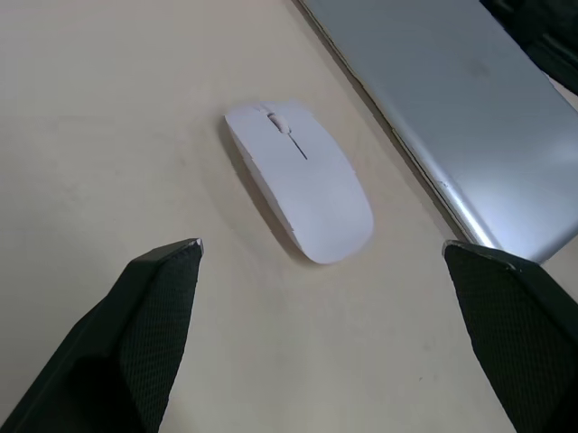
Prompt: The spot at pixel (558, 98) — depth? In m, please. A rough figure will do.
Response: 0.34 m

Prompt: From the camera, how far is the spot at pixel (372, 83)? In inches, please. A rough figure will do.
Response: 11 in

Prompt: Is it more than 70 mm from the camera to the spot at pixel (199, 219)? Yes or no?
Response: yes

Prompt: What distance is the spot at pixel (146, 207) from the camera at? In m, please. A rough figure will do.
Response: 0.17 m

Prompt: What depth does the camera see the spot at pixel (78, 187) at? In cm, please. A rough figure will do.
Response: 17 cm

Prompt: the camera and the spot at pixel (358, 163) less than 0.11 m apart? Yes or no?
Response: no

